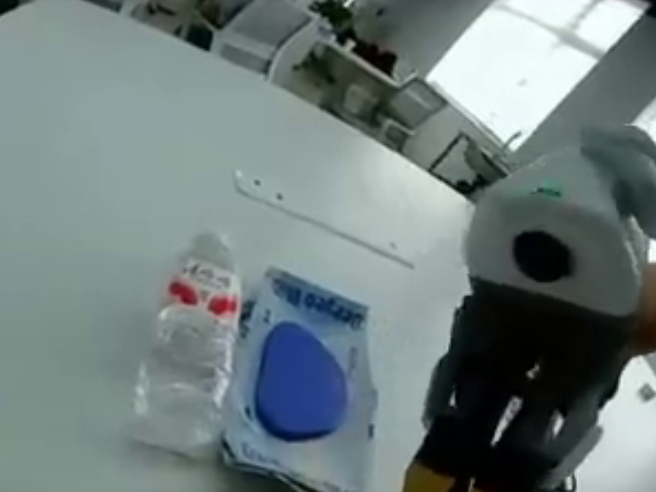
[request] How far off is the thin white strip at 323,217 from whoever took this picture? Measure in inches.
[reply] 24.4 inches
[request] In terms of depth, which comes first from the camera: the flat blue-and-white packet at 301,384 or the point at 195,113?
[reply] the flat blue-and-white packet at 301,384
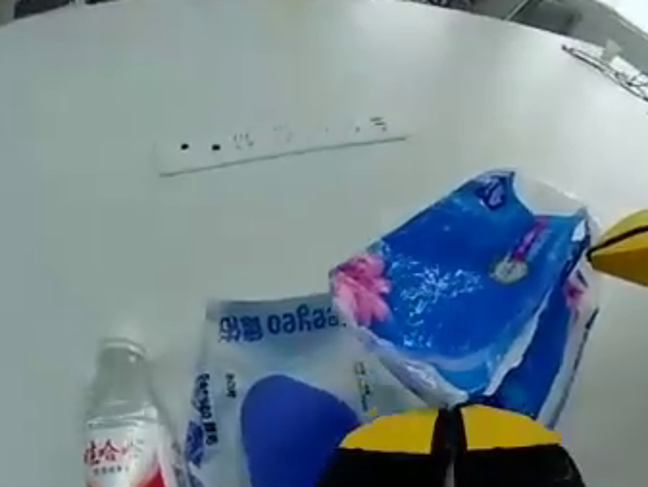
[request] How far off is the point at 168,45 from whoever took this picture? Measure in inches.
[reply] 21.2 inches
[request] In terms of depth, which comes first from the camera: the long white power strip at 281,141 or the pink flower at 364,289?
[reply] the pink flower
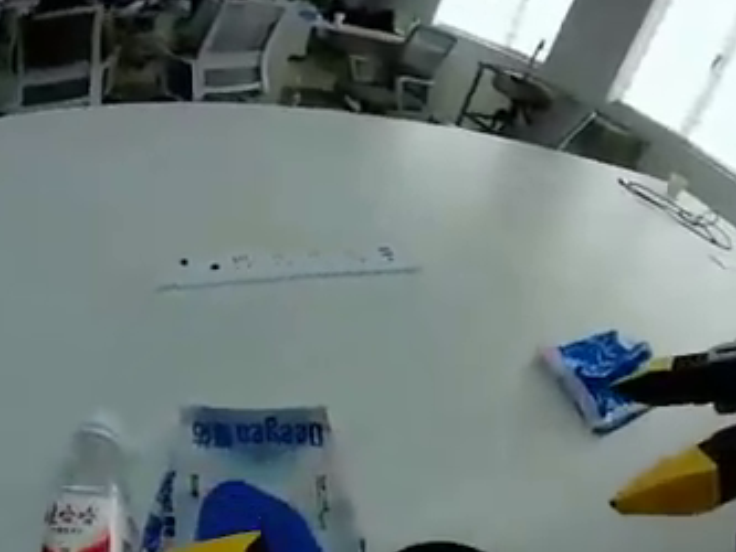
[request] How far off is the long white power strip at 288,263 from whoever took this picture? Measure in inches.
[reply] 19.0 inches
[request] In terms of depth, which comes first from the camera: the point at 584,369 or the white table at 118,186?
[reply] the point at 584,369
